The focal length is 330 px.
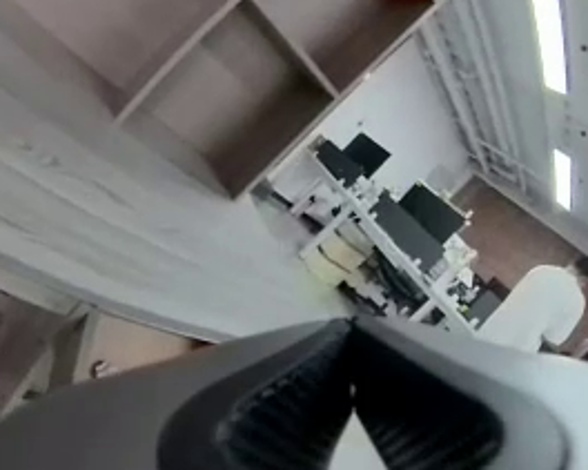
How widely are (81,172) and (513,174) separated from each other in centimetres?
511.8

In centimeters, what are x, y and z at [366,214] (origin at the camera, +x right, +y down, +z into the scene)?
(60.5, -15.9, 278.2)

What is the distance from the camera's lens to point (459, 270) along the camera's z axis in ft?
7.873

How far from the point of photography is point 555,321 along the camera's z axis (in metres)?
1.538

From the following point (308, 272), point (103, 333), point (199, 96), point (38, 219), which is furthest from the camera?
point (308, 272)

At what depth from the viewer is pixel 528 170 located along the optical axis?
12.646ft

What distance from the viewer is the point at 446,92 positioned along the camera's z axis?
3.946 meters

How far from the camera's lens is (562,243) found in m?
3.780

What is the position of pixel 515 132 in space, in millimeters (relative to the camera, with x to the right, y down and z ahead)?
(2783, -1204, 3527)

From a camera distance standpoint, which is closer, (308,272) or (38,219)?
(38,219)

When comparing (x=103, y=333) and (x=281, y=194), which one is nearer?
(x=103, y=333)

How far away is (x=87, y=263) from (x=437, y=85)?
15.262 ft

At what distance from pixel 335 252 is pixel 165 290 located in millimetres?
2746

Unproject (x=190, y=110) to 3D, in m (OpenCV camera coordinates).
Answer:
(-0.203, -0.231, 0.604)

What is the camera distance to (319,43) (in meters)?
0.600

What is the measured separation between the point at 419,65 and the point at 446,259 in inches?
104.51

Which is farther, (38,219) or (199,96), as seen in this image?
(199,96)

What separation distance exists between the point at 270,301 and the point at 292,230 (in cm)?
321.9

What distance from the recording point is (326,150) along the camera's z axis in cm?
350.6

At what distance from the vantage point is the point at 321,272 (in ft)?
10.207

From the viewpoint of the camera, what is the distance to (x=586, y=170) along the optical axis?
2870 mm

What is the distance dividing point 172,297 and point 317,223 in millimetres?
4159

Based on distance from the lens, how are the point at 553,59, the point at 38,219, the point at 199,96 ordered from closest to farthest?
the point at 38,219, the point at 199,96, the point at 553,59
